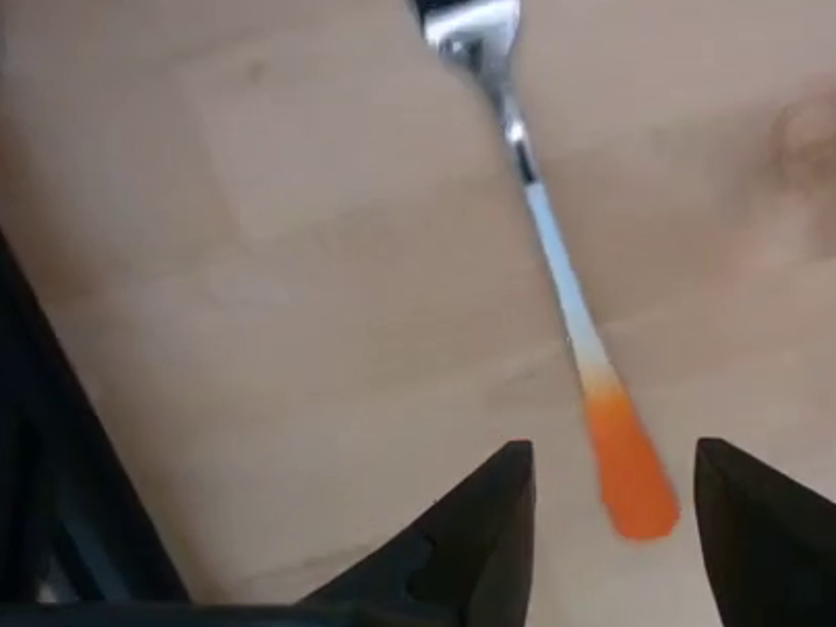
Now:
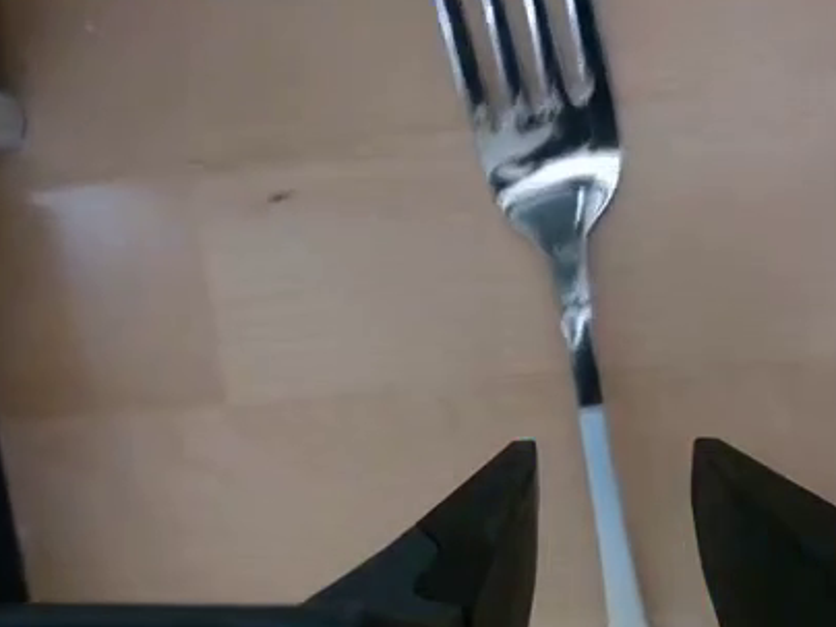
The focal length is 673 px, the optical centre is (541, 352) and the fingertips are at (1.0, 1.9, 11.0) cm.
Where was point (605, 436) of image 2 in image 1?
[547, 203]
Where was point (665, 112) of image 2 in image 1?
out of view
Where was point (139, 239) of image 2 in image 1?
[132, 125]
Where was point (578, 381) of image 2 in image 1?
[521, 169]
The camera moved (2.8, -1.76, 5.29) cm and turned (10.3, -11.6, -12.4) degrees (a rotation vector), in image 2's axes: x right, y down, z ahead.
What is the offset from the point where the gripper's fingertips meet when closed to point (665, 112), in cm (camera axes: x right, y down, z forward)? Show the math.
In image 1: out of view, so can't triangulate
Depth ≈ 11.4 cm
Right of the camera = (x − centre x) × depth / focal length = (665 − 541) × 11.4 / 673 = 2.1 cm
Down from the camera = (y − centre y) × depth / focal length = (112 − 352) × 11.4 / 673 = -4.1 cm
From the fingertips = (right, down, depth) − fingertips = (2.1, -4.1, 11.4) − (1.0, 1.9, 11.0) = (1.1, -6.0, 0.4) cm
Between the fingers? no
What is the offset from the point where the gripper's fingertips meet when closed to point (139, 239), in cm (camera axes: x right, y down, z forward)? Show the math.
In image 1: (132, 125)
Lens distortion: small
Without the rotation = (132, 125) rotated by (-10.3, 11.6, 12.4) degrees = (351, 209)
Disparity in x = 351 − 139 = 212 px
Pixels from centre = 351 − 541 = -190 px
Depth = (focal length × move right − pixels from centre × move ahead) / disparity = (673 × 2.8 − (-190) × 5.29) / 212 = (1884.4 − (-1005.1)) / 212 = 2889.5 / 212 = 13.6 cm
Right of the camera = (x − centre x) × depth / focal length = (139 − 541) × 13.6 / 673 = -8.1 cm
Down from the camera = (y − centre y) × depth / focal length = (239 − 352) × 13.6 / 673 = -2.3 cm
From the fingertips = (right, down, depth) − fingertips = (-8.1, -2.3, 13.6) − (1.0, 1.9, 11.0) = (-9.1, -4.2, 2.6) cm
Between the fingers? no
